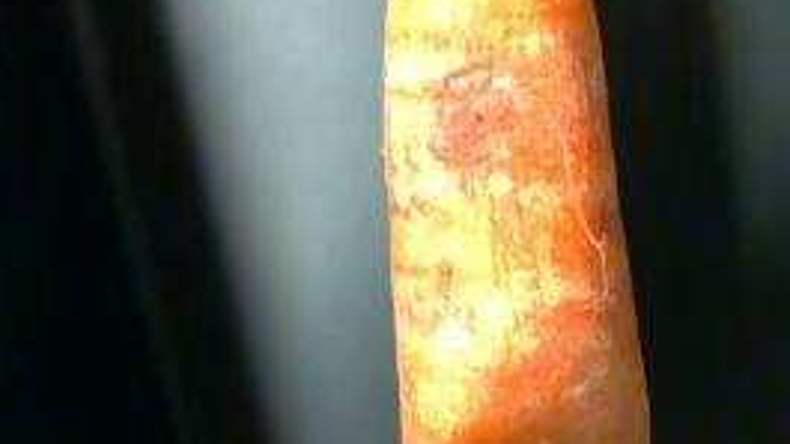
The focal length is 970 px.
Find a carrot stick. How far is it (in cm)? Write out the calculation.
Pixel: (517, 323)
Opposite edges: (391, 231), (617, 216)
Span in pixels = √((617 − 391)² + (231 − 216)²) = 226 px
Real span ≈ 2.0 cm
Depth = focal length × real span ÷ span in pixels = 970 × 2.0 ÷ 226 = 8.6 cm
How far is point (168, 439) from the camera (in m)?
0.118
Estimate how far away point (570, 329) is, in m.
0.081
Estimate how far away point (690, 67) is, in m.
0.107
